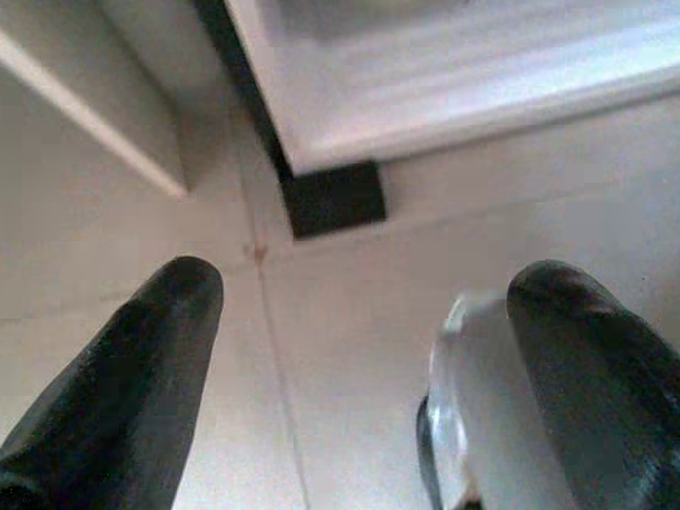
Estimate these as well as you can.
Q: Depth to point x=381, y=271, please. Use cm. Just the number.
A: 57.2
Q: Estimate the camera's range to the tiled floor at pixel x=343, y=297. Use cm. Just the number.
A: 56.7
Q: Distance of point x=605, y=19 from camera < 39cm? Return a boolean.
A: False
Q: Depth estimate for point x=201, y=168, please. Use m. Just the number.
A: 0.587
